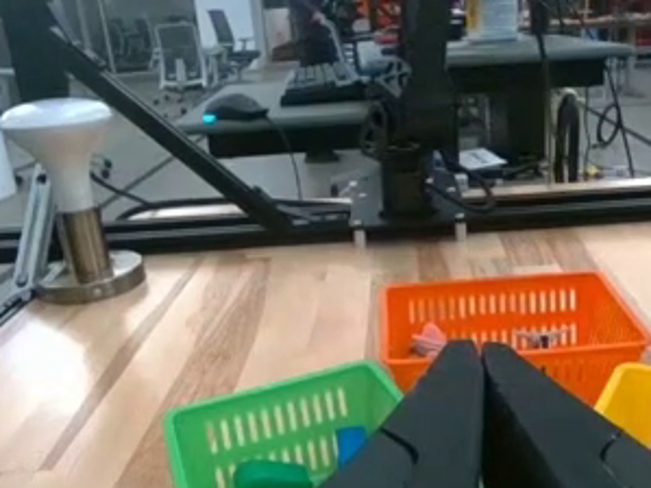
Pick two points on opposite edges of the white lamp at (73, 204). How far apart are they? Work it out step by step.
Real span ≈ 18.0 cm
Edges: (52, 102), (93, 300)
Span in the image = sqrt((93 - 52)^2 + (300 - 102)^2) = 202 px
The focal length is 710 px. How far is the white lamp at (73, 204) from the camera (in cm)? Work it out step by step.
Distance from the camera = focal length * real span / span in the image = 710 * 18.0 / 202 = 63.3 cm
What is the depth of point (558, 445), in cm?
7.1
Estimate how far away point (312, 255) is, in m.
0.725
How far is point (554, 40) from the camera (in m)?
1.290
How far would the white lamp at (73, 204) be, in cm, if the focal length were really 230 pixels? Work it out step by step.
Distance from the camera = focal length * real span / span in the image = 230 * 18.0 / 202 = 20.5 cm
